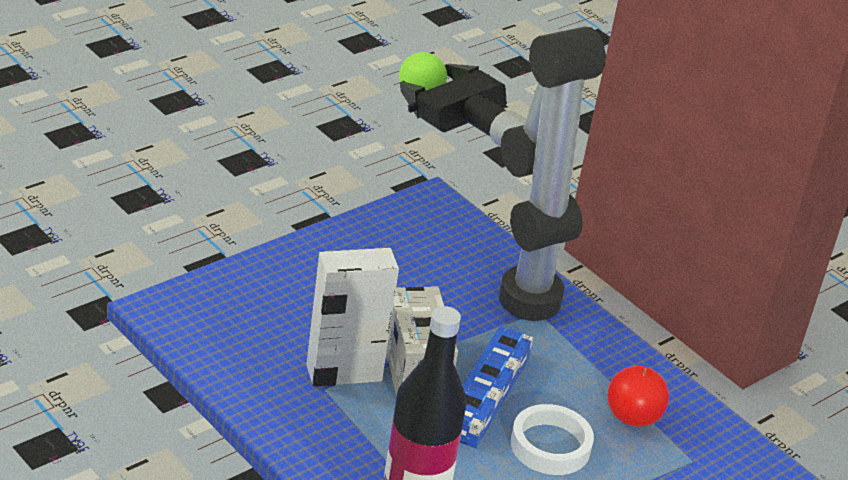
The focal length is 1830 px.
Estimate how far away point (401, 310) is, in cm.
224.5
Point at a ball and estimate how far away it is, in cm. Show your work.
Pixel: (423, 70)
Edge pixels: (403, 63), (446, 78)
Span in the image = sqrt((446 - 403)**2 + (78 - 63)**2) = 46 px
Physical span ~ 6.3 cm
Distance = focal length * physical span / span in the image = 1830 * 6.3 / 46 = 250.6 cm
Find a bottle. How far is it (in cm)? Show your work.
Pixel: (429, 409)
Edge pixels: (398, 390), (466, 401)
Span in the image = sqrt((466 - 398)**2 + (401 - 390)**2) = 69 px
Physical span ~ 7.4 cm
Distance = focal length * physical span / span in the image = 1830 * 7.4 / 69 = 196.3 cm
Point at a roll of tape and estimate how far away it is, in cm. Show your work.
Pixel: (550, 459)
Edge pixels: (512, 431), (591, 447)
Span in the image = sqrt((591 - 512)**2 + (447 - 431)**2) = 81 px
Physical span ~ 9.6 cm
Distance = focal length * physical span / span in the image = 1830 * 9.6 / 81 = 216.9 cm
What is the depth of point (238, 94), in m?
4.291
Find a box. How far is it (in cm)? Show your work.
Pixel: (492, 381)
Edge pixels: (469, 374), (506, 395)
Span in the image = sqrt((506 - 469)**2 + (395 - 374)**2) = 43 px
Physical span ~ 5.2 cm
Distance = focal length * physical span / span in the image = 1830 * 5.2 / 43 = 221.3 cm
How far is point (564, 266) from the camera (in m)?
3.921
